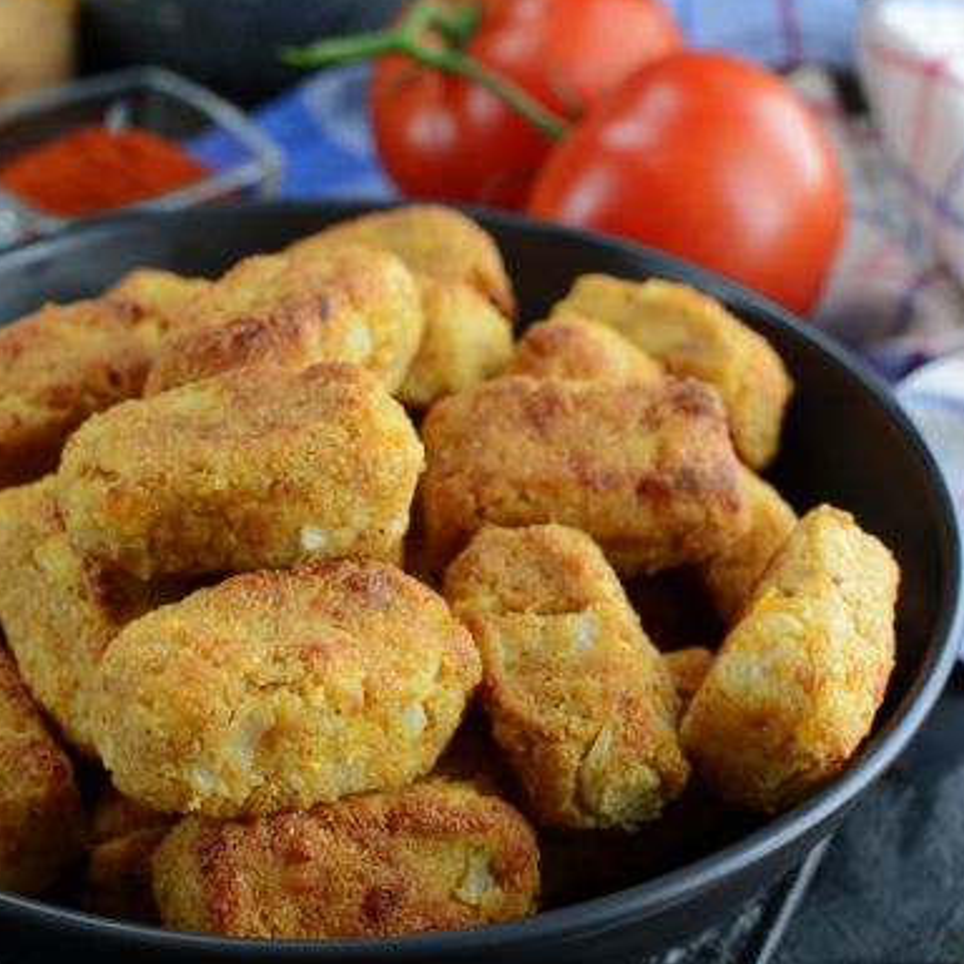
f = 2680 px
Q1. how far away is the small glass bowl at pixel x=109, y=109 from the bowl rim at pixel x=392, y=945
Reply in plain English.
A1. Somewhere around 14.6 in.

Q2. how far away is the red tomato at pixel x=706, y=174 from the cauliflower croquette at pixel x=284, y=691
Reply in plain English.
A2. Somewhere around 9.3 in.

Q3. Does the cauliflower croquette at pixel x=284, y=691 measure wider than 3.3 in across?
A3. No.

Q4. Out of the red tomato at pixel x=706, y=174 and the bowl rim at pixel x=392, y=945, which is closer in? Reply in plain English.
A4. The bowl rim, it seems.

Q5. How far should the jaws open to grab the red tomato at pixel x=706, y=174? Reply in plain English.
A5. Close to 2.6 in.

